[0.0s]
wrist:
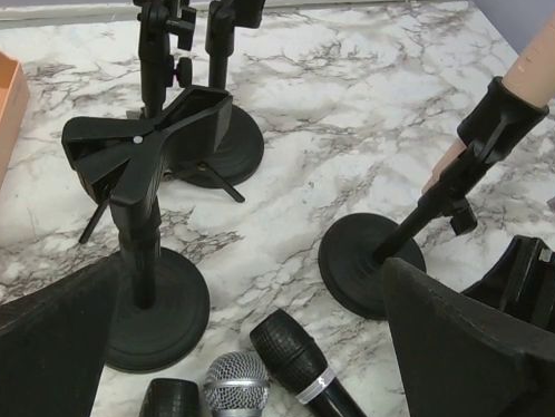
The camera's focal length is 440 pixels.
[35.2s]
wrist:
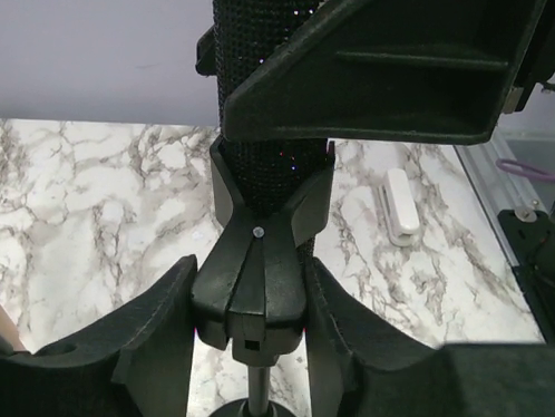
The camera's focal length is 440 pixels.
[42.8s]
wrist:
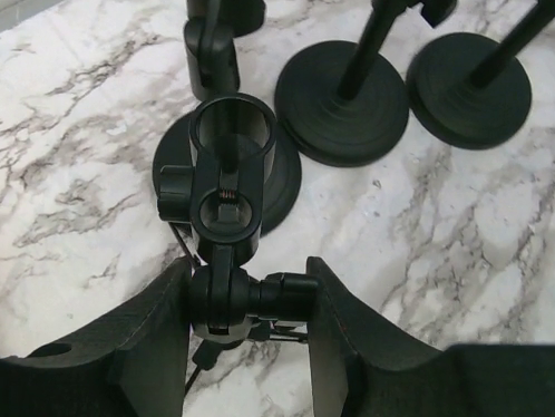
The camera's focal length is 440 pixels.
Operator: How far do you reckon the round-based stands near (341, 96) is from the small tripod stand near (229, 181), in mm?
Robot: 239
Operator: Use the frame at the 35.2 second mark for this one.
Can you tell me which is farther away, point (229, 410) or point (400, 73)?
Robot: point (229, 410)
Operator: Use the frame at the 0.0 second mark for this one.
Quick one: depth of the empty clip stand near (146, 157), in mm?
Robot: 186
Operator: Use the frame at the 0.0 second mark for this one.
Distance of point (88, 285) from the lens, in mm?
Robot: 123
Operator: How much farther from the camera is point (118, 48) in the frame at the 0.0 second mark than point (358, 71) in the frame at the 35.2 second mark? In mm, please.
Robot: 394
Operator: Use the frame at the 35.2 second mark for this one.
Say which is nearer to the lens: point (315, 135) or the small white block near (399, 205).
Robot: point (315, 135)
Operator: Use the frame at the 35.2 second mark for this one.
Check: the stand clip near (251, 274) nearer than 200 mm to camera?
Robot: yes
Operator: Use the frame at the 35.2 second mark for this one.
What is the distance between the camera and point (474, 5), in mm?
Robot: 122
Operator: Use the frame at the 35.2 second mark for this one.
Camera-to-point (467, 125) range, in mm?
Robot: 136
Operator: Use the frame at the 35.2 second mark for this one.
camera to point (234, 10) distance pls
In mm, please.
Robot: 123
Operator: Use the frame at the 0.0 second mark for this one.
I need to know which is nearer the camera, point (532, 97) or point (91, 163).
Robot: point (91, 163)
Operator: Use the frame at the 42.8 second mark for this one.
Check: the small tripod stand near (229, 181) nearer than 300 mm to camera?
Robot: yes
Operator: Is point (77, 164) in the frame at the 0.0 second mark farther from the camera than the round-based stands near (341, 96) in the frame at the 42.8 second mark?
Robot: no
